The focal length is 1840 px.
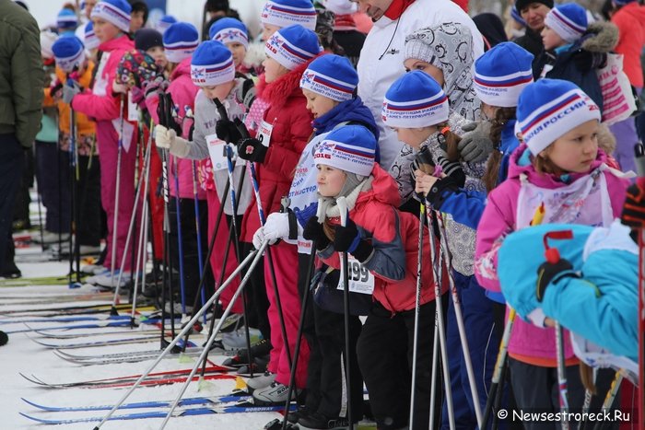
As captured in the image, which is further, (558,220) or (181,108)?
(181,108)

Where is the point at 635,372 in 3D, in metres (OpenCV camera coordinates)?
(0.89, 0.45, 5.24)

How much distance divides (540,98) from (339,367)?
10.8ft

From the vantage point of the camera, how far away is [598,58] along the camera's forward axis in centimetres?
1168

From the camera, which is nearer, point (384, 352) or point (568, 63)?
point (384, 352)

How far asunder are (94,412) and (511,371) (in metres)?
4.10

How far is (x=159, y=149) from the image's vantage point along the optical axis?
45.9ft

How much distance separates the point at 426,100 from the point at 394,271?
76 cm

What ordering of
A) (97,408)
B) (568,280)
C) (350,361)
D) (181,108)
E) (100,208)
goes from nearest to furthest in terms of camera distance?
(568,280) < (350,361) < (97,408) < (181,108) < (100,208)

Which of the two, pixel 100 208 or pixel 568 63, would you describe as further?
pixel 100 208

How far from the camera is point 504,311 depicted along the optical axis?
7.07m

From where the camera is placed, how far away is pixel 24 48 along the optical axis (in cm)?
1346

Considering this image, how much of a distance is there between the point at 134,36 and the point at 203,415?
8.03 meters

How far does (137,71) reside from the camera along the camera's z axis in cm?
1430

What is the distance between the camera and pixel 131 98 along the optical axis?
1452cm

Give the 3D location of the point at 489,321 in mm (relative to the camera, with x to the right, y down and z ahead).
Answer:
(695, 444, 7645)

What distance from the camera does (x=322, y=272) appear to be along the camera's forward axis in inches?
351

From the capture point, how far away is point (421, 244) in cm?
791

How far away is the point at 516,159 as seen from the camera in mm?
6539

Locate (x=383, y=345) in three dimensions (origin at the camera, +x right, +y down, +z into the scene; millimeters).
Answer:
(282, 602, 8461)

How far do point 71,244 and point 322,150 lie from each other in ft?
28.3

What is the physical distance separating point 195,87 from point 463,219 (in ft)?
21.5

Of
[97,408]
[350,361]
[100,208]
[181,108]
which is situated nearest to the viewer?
[350,361]
